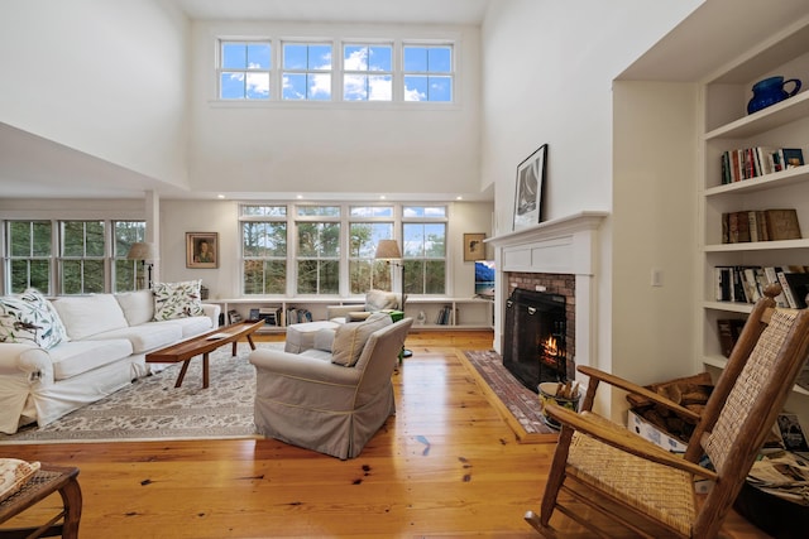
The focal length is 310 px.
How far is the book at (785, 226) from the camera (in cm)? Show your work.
Edges: (766, 224), (799, 224)
Real span ≈ 18.0 cm
Apparent span = 799 - 766 = 33 px
Depth = focal length · real span / apparent span = 310 · 18.0 / 33 = 169.1 cm
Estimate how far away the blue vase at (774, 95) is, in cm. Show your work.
Edges: (746, 107), (802, 83)
Real span ≈ 32.4 cm
Apparent span = √((802 - 746)² + (107 - 83)²) = 61 px
Depth = focal length · real span / apparent span = 310 · 32.4 / 61 = 164.7 cm
